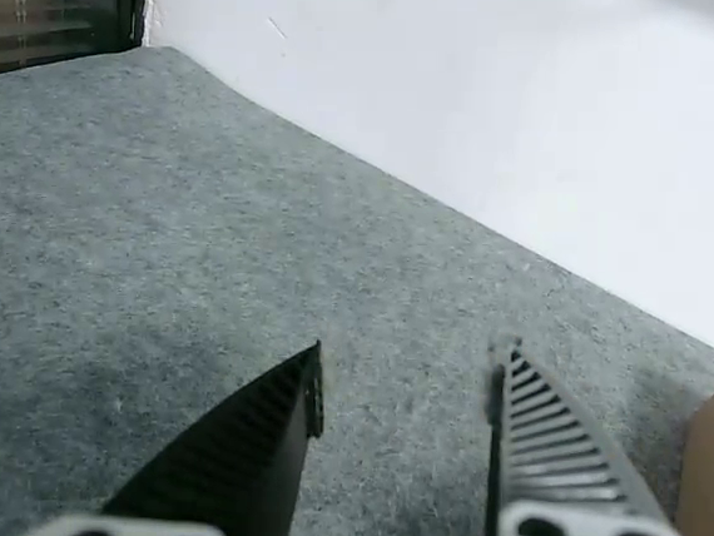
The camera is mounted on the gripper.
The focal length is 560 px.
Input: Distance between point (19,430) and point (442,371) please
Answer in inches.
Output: around 8.9 in
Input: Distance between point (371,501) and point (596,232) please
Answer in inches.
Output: around 12.7 in
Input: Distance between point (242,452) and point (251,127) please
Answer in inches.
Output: around 18.0 in
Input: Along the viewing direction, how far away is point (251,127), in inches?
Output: around 20.3 in
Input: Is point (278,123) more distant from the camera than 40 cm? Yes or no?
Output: yes
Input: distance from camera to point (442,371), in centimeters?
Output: around 34.8 cm
